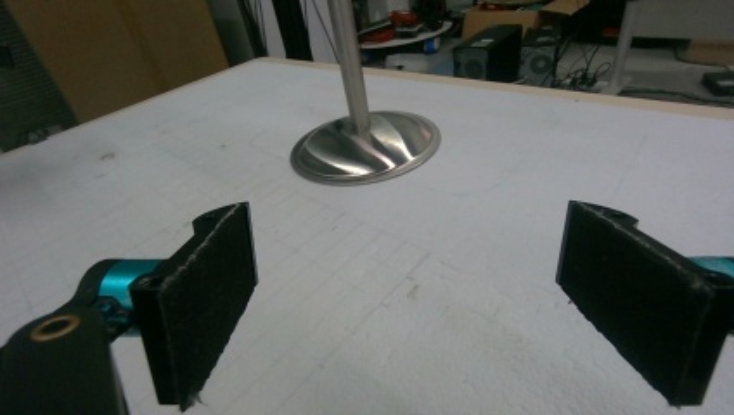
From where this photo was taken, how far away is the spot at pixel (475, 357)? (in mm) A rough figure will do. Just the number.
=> 175
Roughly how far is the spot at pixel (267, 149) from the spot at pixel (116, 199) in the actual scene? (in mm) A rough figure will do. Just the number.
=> 152
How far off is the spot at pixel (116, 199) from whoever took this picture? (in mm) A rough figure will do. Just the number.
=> 363
